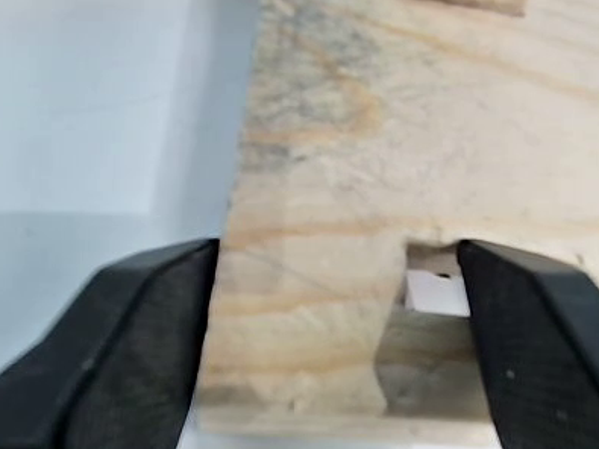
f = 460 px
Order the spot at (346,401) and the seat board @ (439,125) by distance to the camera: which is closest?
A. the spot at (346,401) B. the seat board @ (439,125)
A. the spot at (346,401)
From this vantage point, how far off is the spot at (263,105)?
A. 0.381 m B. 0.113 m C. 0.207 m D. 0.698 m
B. 0.113 m
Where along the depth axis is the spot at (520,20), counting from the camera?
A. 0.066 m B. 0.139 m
B. 0.139 m
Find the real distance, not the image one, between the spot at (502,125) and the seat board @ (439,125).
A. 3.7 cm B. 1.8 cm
B. 1.8 cm
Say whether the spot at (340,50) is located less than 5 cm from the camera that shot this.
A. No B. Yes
A. No
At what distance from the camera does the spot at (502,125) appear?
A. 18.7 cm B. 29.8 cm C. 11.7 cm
C. 11.7 cm
